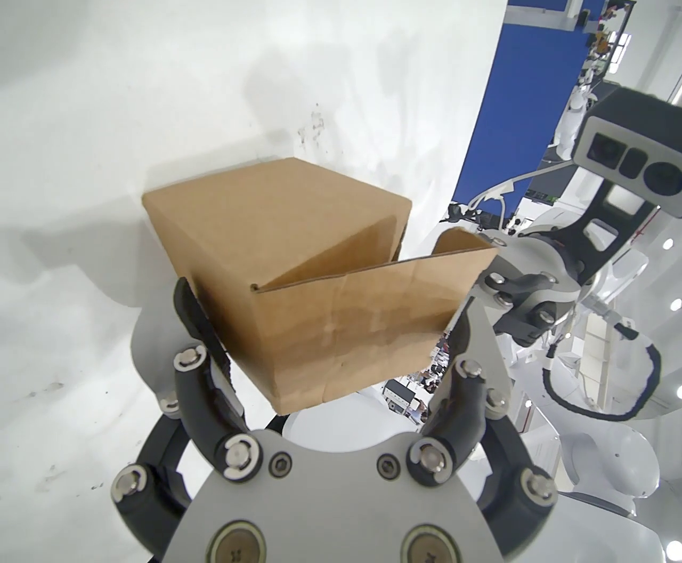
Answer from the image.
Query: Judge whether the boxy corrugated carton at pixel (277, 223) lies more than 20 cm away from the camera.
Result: No.
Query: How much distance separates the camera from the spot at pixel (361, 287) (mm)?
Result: Approximately 79 mm.
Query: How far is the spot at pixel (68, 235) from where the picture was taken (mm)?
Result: Roughly 86 mm.
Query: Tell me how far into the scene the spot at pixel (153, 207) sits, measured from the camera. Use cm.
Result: Maybe 9.5 cm.
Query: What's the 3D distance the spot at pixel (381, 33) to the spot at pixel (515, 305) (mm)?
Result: Best guess: 195 mm.
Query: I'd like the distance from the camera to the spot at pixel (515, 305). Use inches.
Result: Around 5.3 in.
